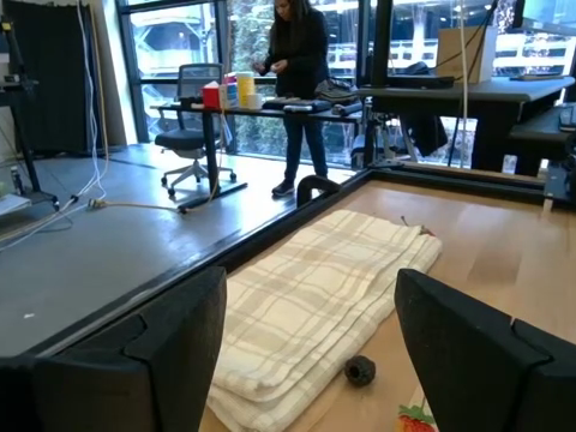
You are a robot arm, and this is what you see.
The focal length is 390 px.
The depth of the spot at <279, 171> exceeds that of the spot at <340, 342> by 339 centimetres.
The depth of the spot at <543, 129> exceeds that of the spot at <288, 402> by 69 centimetres.
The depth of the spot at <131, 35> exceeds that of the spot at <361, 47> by 84 centimetres.
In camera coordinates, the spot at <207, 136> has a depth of 296 centimetres.
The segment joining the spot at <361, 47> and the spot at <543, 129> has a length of 272 centimetres.
